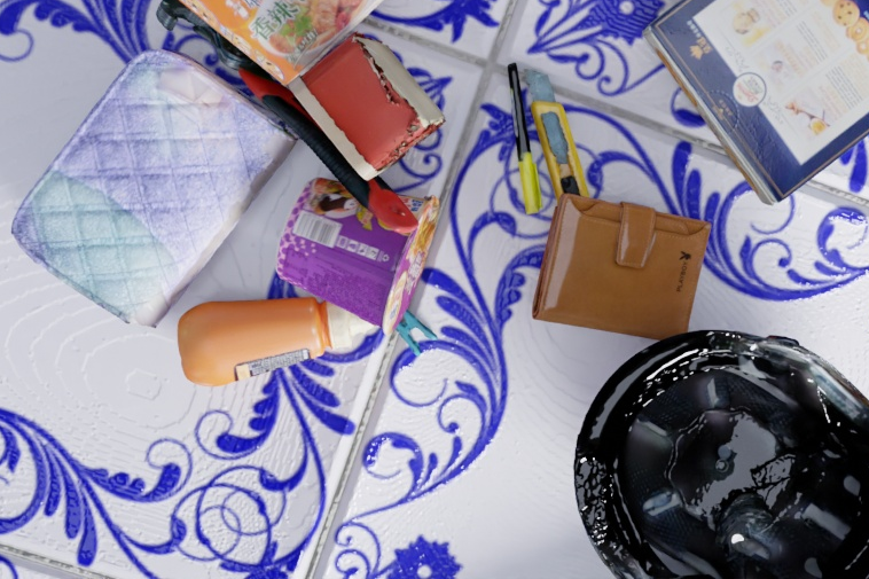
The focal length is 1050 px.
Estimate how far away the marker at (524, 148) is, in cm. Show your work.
Edge pixels: (513, 62), (533, 214)
Real size parallel to the image plane ~ 12.4 cm
Size in pixels = sqrt((533 - 513)**2 + (214 - 62)**2) = 153 px
Depth = focal length * real size / size in pixels = 1050 * 12.4 / 153 = 85.1 cm
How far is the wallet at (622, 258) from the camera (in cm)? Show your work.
Edge pixels: (544, 253), (698, 284)
Real size parallel to the image plane ~ 12.8 cm
Size in pixels = sqrt((698 - 544)**2 + (284 - 253)**2) = 157 px
Depth = focal length * real size / size in pixels = 1050 * 12.8 / 157 = 85.6 cm
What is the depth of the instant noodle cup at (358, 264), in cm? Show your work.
Edge pixels: (290, 214), (423, 270)
Real size parallel to the image plane ~ 11.2 cm
Size in pixels = sqrt((423 - 290)**2 + (270 - 214)**2) = 144 px
Depth = focal length * real size / size in pixels = 1050 * 11.2 / 144 = 81.7 cm
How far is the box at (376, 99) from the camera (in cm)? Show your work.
Edge pixels: (327, 55), (406, 153)
Real size parallel to the image plane ~ 9.3 cm
Size in pixels = sqrt((406 - 327)**2 + (153 - 55)**2) = 126 px
Depth = focal length * real size / size in pixels = 1050 * 9.3 / 126 = 77.5 cm
